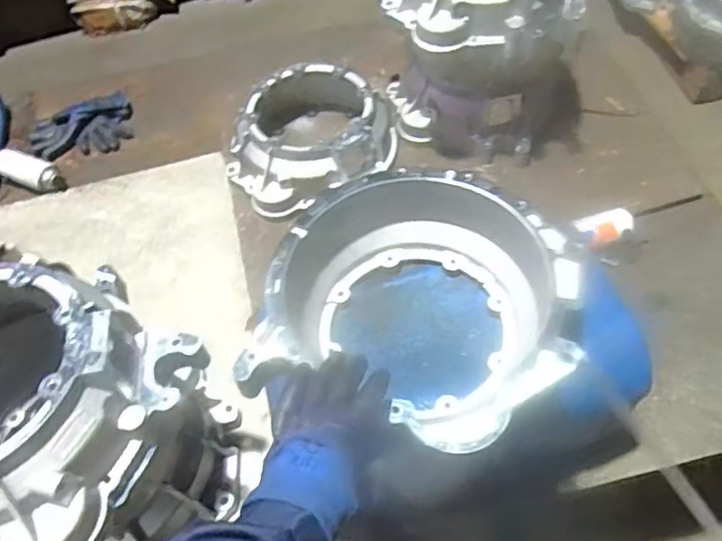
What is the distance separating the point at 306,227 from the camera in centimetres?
71.7

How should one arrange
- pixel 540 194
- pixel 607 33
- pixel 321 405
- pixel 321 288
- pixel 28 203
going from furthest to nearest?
1. pixel 607 33
2. pixel 28 203
3. pixel 540 194
4. pixel 321 288
5. pixel 321 405

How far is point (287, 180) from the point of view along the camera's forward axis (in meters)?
1.105

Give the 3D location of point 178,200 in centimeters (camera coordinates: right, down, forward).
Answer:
(-35.7, -13.7, 122.1)

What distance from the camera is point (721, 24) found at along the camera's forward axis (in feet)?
5.218

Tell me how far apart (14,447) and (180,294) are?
53.6cm

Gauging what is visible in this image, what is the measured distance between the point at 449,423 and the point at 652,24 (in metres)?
1.749

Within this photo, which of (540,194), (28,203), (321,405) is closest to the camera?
(321,405)

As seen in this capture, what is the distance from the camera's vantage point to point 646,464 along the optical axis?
91.5cm

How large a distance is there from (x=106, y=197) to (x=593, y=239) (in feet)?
2.997

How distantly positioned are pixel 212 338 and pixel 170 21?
5.172 feet

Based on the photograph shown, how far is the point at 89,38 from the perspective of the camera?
2.136m

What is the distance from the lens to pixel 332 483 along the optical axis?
1.664 ft

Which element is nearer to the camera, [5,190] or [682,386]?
[682,386]

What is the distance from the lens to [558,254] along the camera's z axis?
672 mm

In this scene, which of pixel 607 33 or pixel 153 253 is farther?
pixel 607 33

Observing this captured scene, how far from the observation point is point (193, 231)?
46.27 inches

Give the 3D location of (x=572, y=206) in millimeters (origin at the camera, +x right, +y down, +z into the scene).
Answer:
(377, -115, 1106)

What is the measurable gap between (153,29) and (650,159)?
1752 mm

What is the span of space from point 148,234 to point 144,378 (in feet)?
1.819

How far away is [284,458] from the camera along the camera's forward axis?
0.518 m

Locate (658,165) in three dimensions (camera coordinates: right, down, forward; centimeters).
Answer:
(54.9, -19.4, 113.9)

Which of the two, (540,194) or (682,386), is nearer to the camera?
(682,386)
